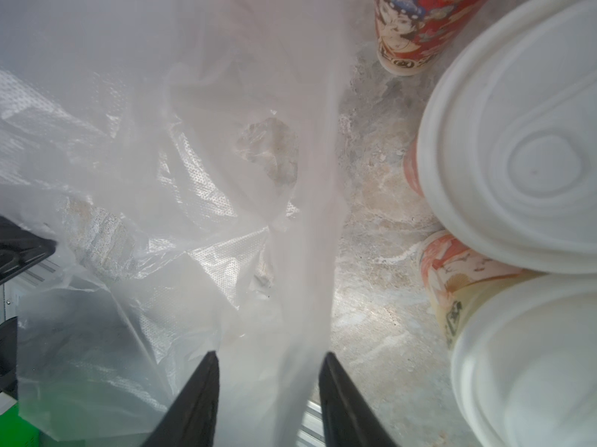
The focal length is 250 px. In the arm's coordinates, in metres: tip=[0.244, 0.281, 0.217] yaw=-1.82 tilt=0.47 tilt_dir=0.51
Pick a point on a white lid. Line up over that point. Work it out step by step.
White lid: at (532, 143)
Going straight down, the gripper lands at: (335, 248)
Gap right in the image ≈ 0.079 m
Gap up in the image ≈ 0.077 m
Image right, in the arm's axes = (cos(yaw), sin(yaw)) = (cos(-1.82), sin(-1.82)) = (-0.247, -0.969)
Image up, in the arm's axes = (-sin(yaw), cos(yaw)) = (0.969, -0.247)
Move = gap right * image right + gap up * image up = 0.079 * (-0.247, -0.969) + 0.077 * (0.969, -0.247) = (0.055, -0.096) m
Goal = tip + move = (0.244, 0.281) + (0.055, -0.096) = (0.299, 0.185) m
Length of the move = sqrt(0.055^2 + (-0.096)^2) = 0.111 m
Lined up already (within 0.02 m)? 0.111 >= 0.02, so no
